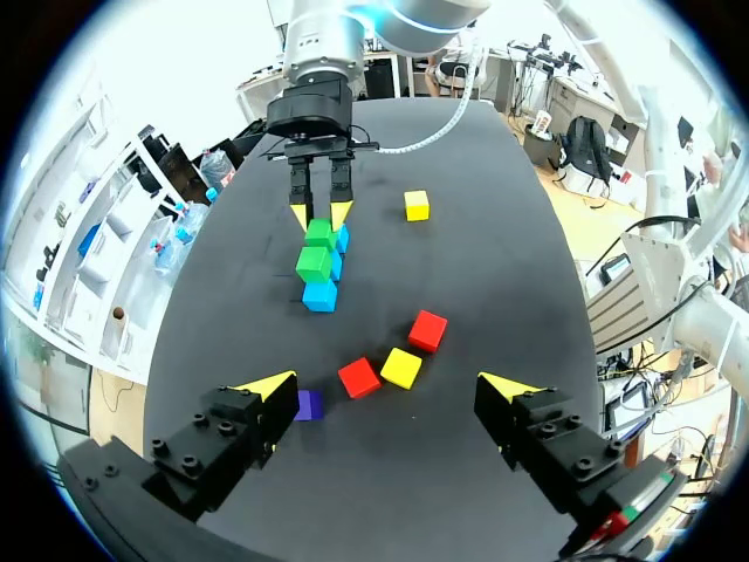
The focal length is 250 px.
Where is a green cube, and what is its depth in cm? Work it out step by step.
Pixel: (316, 262)
Opposite edges: (314, 247), (314, 282)
Apparent span = 282 - 247 = 35 px
Physical span ~ 3.8 cm
Depth = focal length * physical span / apparent span = 250 * 3.8 / 35 = 27.1 cm
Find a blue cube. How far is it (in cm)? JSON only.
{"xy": [321, 295], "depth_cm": 26.5}
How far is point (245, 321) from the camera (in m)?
0.294
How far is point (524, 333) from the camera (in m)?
0.250
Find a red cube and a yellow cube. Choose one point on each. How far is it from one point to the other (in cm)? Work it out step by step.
Red cube: pixel (427, 330), depth ~ 23.6 cm
Yellow cube: pixel (402, 365), depth ~ 22.2 cm
Difference in the image plane ~ 4.0 cm
Depth difference = 23.6 - 22.2 = 1.4 cm
Straight-line distance = sqrt(difference in the image plane**2 + depth difference**2) = sqrt(4.0**2 + 1.4**2) = 4.2 cm
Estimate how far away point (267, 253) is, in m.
0.345
